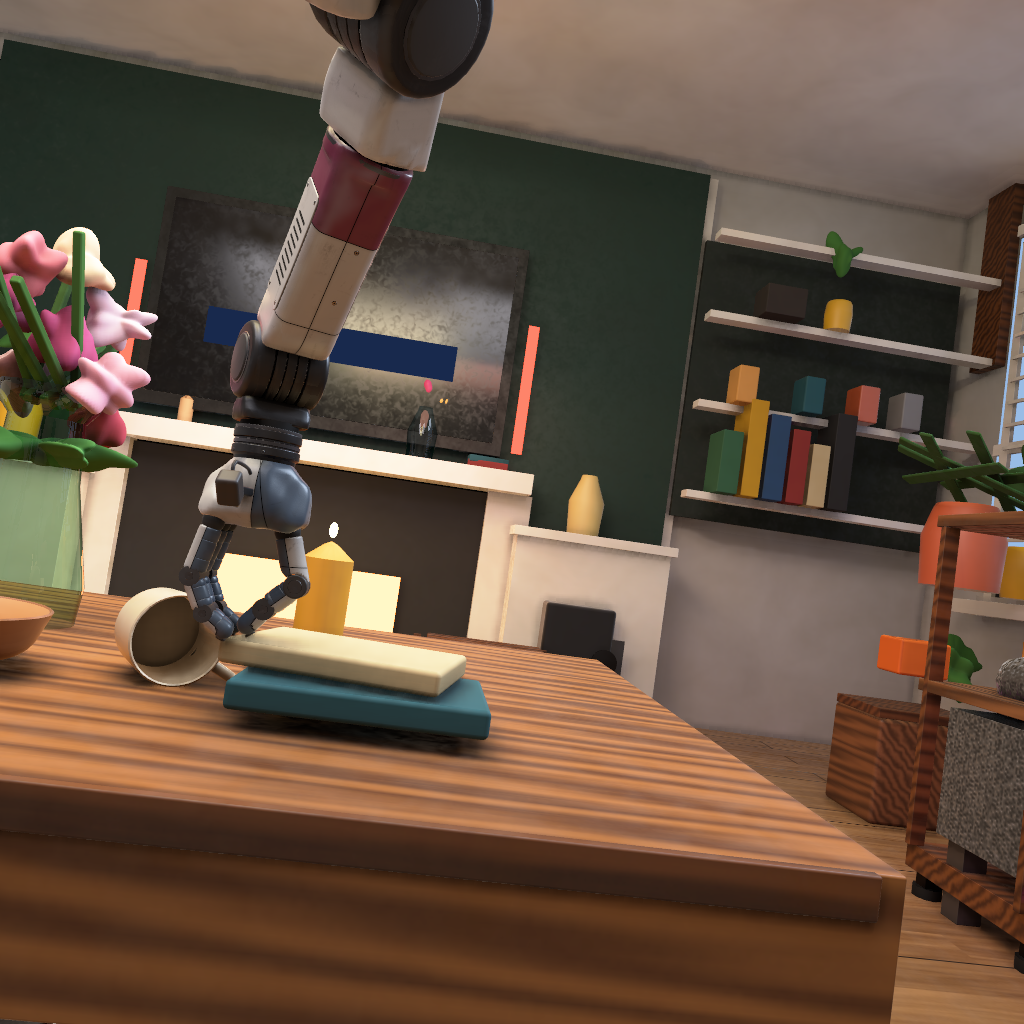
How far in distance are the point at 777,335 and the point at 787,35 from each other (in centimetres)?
130.9

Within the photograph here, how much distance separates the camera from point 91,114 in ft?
11.866

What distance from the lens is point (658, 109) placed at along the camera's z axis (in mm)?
3550

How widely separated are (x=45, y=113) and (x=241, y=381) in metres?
3.793

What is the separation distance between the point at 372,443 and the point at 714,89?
81.55 inches

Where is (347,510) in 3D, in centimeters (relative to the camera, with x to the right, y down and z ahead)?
(-73.2, -0.7, 362.6)

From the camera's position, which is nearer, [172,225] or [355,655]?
[355,655]

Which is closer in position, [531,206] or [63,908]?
[63,908]

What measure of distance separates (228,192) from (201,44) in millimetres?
619

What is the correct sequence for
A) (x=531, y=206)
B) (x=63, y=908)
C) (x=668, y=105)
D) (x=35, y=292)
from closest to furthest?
(x=63, y=908), (x=35, y=292), (x=668, y=105), (x=531, y=206)

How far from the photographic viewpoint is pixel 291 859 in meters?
0.493

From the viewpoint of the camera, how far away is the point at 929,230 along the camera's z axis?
4101 millimetres

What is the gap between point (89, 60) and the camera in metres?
3.624

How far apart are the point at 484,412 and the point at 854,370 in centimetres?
180.1

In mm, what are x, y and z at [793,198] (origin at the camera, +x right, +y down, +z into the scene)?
(1394, -1553, 4035)

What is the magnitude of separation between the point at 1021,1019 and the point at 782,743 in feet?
7.799

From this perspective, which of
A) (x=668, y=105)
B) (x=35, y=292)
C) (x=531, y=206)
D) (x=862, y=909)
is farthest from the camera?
(x=531, y=206)

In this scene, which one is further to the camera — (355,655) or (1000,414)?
(1000,414)

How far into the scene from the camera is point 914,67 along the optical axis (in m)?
3.036

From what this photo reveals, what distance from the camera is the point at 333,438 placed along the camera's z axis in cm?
366.9

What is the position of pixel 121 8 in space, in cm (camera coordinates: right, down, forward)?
(-162.0, -208.9, 337.9)

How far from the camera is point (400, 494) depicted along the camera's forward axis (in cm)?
365.2

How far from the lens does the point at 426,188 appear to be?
375.4cm
